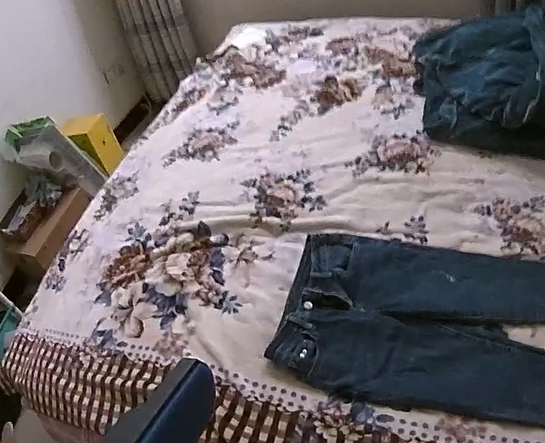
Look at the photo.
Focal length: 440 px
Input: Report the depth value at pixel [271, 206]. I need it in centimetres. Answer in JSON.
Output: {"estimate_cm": 103.5}
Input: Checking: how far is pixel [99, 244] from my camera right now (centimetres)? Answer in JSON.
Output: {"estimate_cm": 112.8}
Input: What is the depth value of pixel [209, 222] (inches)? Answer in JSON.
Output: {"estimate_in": 41.1}
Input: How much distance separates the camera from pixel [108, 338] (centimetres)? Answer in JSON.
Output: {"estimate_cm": 88.8}
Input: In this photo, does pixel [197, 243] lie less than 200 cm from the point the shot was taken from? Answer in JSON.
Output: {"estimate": true}
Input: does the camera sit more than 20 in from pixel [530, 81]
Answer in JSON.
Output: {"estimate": true}
